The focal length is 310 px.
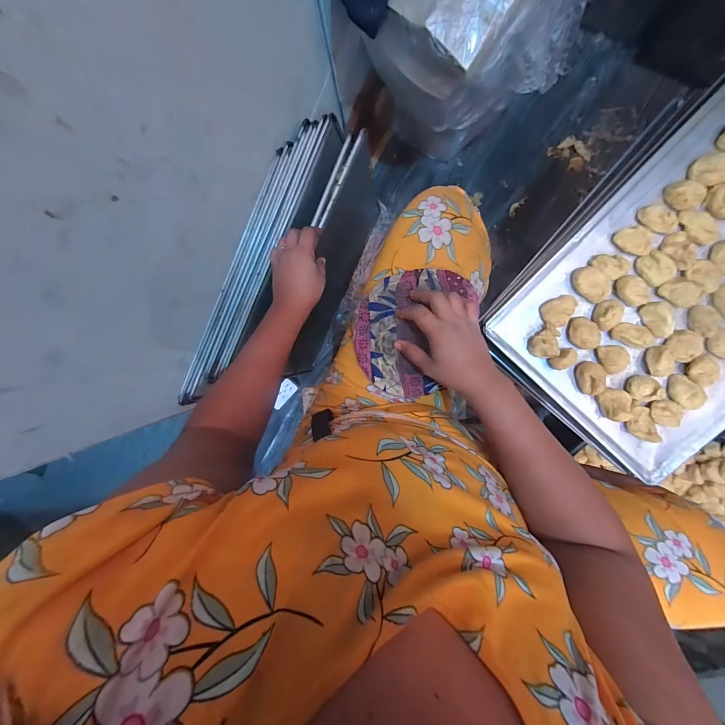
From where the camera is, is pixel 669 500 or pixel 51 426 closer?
pixel 51 426

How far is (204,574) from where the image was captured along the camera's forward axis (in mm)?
162

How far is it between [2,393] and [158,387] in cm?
20.2

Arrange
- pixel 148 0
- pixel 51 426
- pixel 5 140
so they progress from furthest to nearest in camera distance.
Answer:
pixel 51 426, pixel 148 0, pixel 5 140

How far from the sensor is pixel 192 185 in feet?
1.186

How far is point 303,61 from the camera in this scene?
17.10 inches

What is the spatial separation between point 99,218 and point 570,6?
0.703m

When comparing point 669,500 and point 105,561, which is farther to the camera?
point 669,500

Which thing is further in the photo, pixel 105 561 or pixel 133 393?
pixel 133 393

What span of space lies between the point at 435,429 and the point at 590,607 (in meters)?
0.200

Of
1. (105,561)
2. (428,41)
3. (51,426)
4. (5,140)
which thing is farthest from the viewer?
(428,41)

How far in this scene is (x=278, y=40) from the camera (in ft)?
1.218

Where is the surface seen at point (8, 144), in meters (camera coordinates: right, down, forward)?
(-0.226, -0.139, 0.199)

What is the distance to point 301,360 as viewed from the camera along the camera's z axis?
0.726 m

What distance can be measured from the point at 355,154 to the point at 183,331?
378mm

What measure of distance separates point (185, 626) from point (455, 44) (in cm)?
61.7

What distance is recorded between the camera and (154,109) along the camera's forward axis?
0.283 m

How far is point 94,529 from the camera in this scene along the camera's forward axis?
0.543 ft

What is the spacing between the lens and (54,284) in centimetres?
28.0

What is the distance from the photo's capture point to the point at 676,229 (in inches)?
16.12

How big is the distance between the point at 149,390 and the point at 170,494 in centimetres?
33.8

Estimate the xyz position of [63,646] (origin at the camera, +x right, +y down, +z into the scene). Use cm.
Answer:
(-12.1, 11.5, 12.6)

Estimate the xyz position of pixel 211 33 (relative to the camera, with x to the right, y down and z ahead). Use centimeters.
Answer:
(-14.3, -31.2, 29.5)
